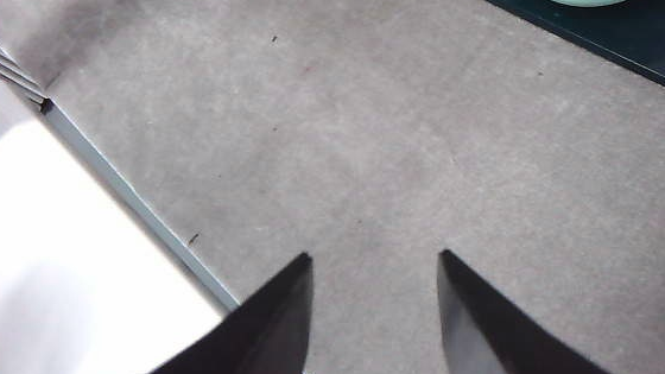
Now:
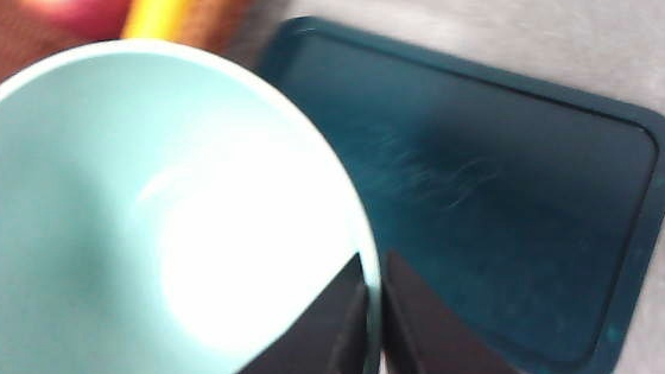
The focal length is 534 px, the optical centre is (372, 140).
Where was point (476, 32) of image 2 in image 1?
out of view
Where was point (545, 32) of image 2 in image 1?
out of view
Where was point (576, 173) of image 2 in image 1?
out of view
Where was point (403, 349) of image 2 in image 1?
on the gripper
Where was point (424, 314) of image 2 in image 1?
on the gripper
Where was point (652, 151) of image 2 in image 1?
out of view
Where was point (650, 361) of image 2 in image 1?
out of view
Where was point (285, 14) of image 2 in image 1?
out of view
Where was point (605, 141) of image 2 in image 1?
out of view
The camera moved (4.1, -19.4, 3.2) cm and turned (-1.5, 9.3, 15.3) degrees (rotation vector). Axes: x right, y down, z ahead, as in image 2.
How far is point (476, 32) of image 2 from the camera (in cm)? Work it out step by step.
Same point in image 1: out of view, so can't triangulate
Depth ≈ 34.8 cm
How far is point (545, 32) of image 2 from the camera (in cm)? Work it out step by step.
Same point in image 1: out of view, so can't triangulate
Depth ≈ 33.7 cm
